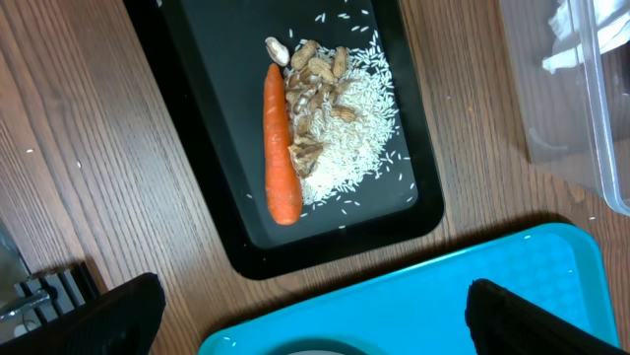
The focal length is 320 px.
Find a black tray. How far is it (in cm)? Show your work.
Pixel: (202, 35)
Endpoints: (182, 143), (415, 79)
Apparent size = √((415 − 182)² + (143 − 79)²) = 242 px
True size ≈ 19.2 cm
Distance = focal length × true size / apparent size = 320 × 19.2 / 242 = 25.4 cm
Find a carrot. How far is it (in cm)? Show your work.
Pixel: (283, 186)
Endpoints: (271, 64), (287, 224)
Apparent size = √((287 − 271)² + (224 − 64)²) = 161 px
True size ≈ 13.4 cm
Distance = focal length × true size / apparent size = 320 × 13.4 / 161 = 26.6 cm
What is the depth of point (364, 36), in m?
0.265
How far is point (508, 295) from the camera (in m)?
0.080
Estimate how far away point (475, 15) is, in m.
0.263
